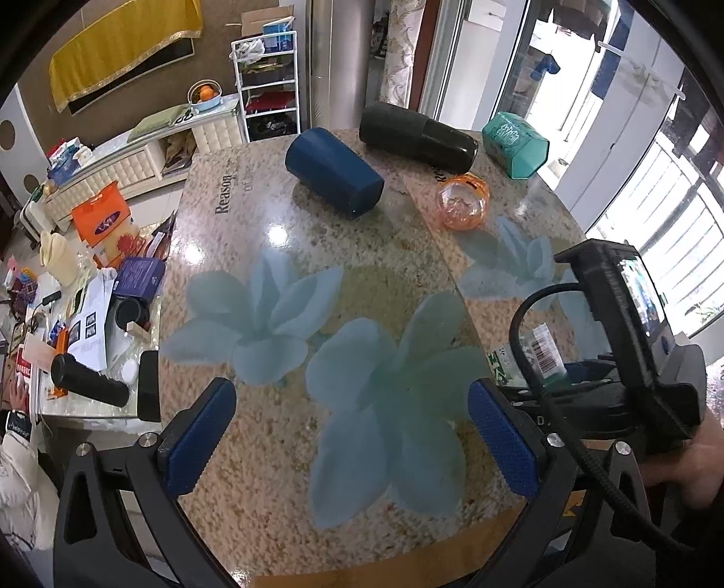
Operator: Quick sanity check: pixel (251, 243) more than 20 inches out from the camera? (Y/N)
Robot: N
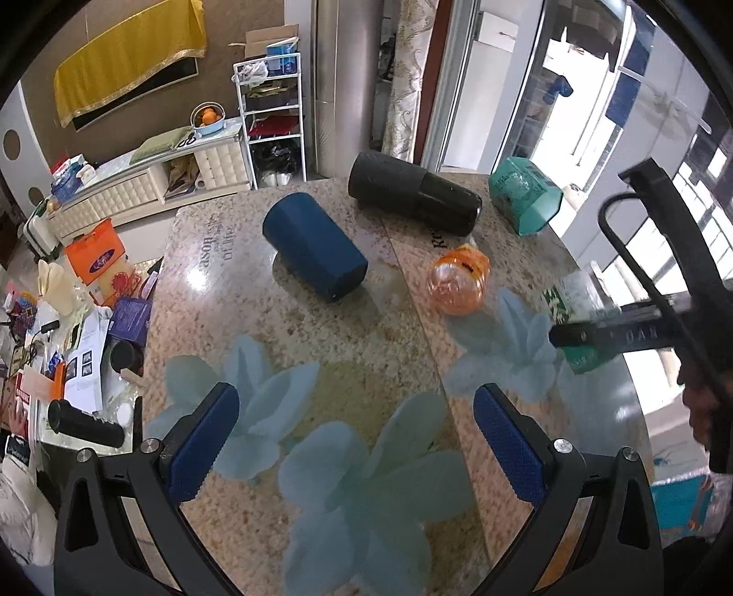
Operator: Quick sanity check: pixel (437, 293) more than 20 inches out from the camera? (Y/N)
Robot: N
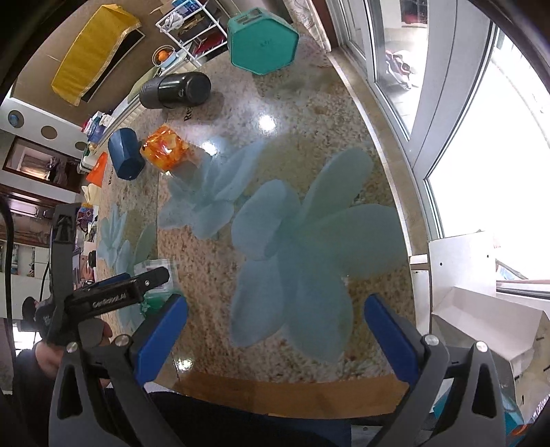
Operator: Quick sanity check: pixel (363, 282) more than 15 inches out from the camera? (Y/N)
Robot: N
